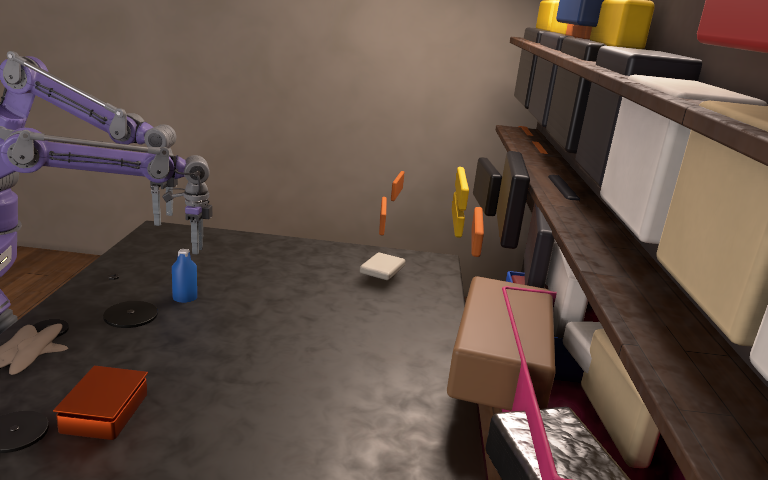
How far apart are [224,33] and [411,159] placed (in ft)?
3.879

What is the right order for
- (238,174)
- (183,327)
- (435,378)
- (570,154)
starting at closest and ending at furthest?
(435,378) < (183,327) < (570,154) < (238,174)

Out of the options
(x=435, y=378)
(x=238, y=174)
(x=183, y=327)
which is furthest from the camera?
(x=238, y=174)

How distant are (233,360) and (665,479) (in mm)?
1019

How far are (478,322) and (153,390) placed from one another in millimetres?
765

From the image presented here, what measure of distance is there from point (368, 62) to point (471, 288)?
192.9 centimetres

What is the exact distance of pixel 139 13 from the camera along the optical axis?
3191mm

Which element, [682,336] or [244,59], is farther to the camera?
[244,59]

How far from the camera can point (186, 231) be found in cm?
230.3

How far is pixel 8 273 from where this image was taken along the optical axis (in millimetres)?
3384

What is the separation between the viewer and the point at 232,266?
2.057 m

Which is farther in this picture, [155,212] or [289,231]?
[289,231]

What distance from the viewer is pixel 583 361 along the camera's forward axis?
1.415 metres

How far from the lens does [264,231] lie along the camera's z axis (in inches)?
141.25

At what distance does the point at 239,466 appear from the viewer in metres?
1.208

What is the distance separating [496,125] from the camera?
3.051m

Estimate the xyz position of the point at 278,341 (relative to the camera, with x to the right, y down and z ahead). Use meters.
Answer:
(-0.283, 0.272, 1.648)

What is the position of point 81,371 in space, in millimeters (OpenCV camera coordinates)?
(-711, 309, 1444)

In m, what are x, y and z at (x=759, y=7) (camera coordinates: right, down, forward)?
(0.515, -0.319, 0.842)

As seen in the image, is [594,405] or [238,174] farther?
[238,174]

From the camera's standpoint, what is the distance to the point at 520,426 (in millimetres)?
1168

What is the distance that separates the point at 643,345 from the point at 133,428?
102.3cm

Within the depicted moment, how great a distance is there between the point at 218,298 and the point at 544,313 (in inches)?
37.36
